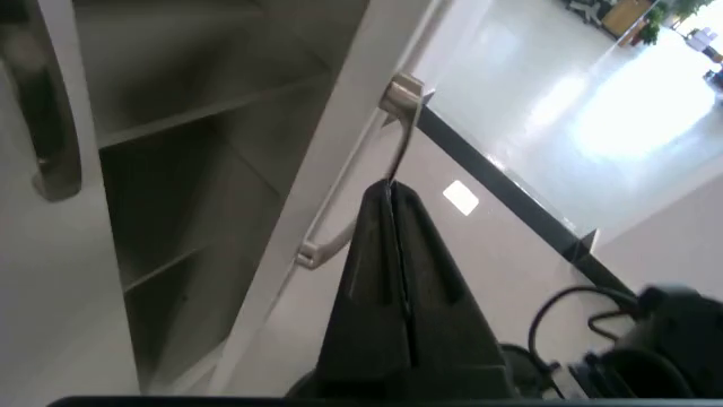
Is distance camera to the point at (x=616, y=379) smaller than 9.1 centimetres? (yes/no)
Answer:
no
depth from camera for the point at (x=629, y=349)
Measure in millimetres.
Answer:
Approximately 225 millimetres.
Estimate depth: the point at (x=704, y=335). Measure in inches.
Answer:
Estimated at 8.3 inches.
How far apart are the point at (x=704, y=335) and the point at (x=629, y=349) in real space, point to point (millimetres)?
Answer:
Roughly 39 millimetres.
